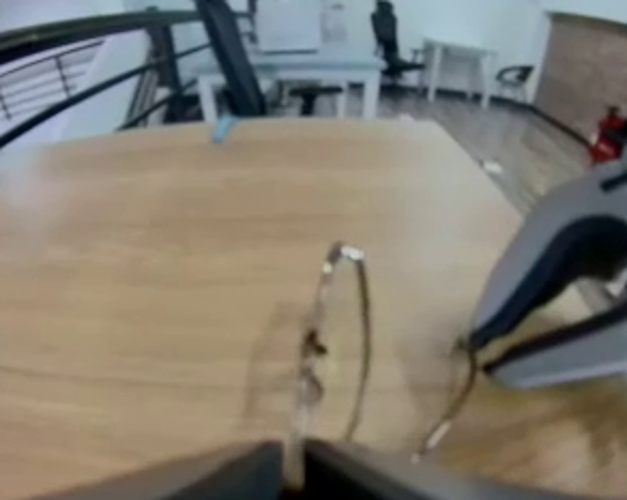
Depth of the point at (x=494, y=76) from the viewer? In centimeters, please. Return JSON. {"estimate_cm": 366.9}
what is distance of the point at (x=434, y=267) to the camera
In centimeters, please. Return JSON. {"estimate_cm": 24.0}
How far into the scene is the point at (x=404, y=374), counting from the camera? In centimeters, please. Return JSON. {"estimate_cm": 16.9}
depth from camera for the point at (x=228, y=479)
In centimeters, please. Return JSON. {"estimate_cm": 6.9}
